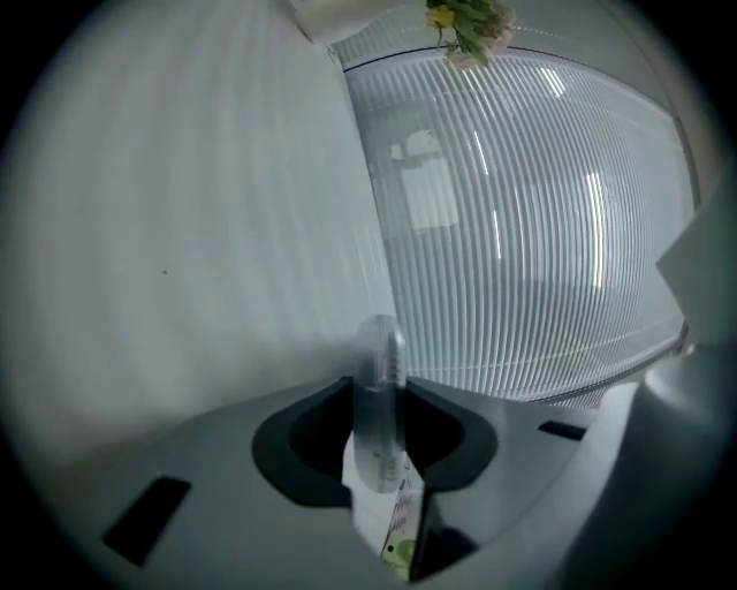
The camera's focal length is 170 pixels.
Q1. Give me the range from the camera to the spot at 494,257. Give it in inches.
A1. Measured from the camera, the spot at 494,257 is 13 inches away.

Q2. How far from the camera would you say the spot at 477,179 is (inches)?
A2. From the viewpoint of this photo, the spot at 477,179 is 11 inches away.

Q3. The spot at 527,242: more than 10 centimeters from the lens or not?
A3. Yes

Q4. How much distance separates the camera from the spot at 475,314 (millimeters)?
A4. The camera sees the spot at 475,314 at a depth of 374 millimeters.

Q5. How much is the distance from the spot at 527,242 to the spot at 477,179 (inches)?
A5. The segment joining the spot at 527,242 and the spot at 477,179 has a length of 7 inches.

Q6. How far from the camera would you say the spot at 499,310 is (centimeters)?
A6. The depth of the spot at 499,310 is 35 centimeters.

